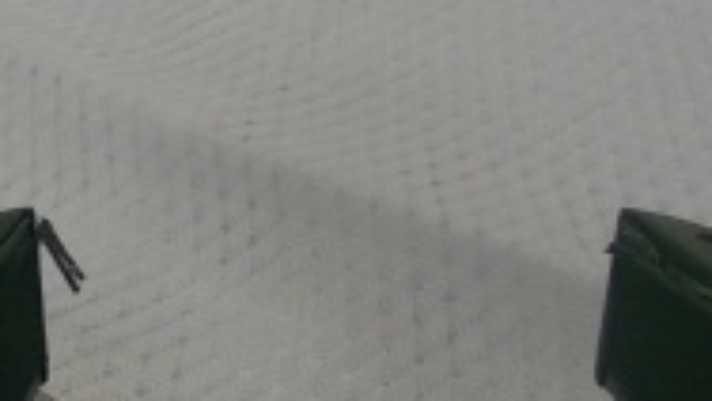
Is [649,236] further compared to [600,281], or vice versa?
[600,281]

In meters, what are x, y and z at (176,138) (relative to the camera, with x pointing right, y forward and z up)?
(-0.043, 0.192, 0.015)

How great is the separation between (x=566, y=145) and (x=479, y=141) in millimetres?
20

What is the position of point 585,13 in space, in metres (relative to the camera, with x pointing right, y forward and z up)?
(0.057, 0.219, 0.048)

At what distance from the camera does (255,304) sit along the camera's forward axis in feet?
0.563

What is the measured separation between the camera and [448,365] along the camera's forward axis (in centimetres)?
16.6

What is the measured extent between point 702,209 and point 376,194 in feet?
0.227

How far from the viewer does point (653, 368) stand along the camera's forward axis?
9.2 centimetres

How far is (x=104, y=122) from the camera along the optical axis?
0.194m

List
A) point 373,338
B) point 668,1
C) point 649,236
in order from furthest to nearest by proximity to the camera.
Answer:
point 668,1 > point 373,338 > point 649,236

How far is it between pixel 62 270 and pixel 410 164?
81 millimetres

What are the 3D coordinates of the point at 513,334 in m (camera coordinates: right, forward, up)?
(0.031, 0.171, -0.027)

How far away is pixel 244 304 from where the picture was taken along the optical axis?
0.172 meters

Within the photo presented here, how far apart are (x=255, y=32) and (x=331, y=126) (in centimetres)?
3.7

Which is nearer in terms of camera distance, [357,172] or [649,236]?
[649,236]

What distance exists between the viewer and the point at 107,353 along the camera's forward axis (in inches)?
6.44

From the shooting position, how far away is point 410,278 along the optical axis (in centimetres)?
17.7

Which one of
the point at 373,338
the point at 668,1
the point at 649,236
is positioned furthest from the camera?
the point at 668,1

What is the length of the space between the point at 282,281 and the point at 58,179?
0.059 metres

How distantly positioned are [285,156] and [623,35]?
9.1 cm

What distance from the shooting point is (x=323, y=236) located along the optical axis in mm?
180

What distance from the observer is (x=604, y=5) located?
220 mm

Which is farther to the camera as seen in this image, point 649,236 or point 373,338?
point 373,338
